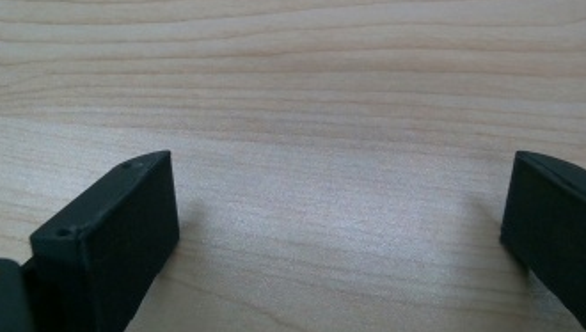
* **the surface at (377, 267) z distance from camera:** 3.9 inches
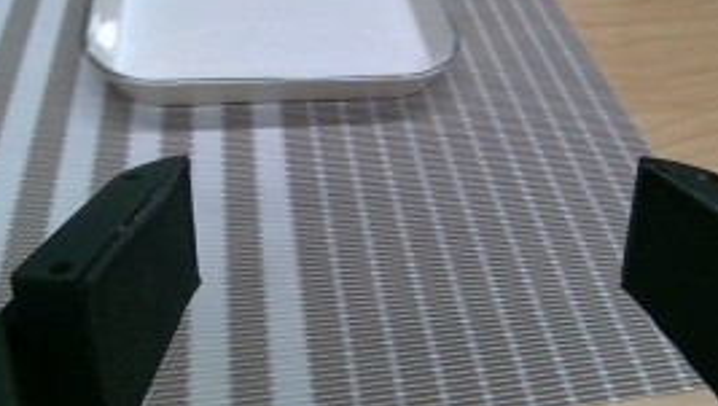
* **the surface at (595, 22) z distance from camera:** 11.5 inches
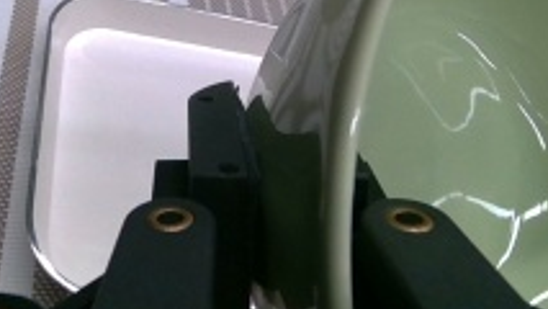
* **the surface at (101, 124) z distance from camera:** 9.0 inches
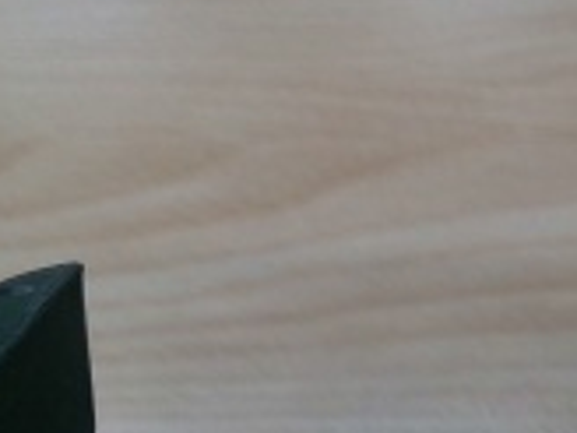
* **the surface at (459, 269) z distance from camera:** 6.3 inches
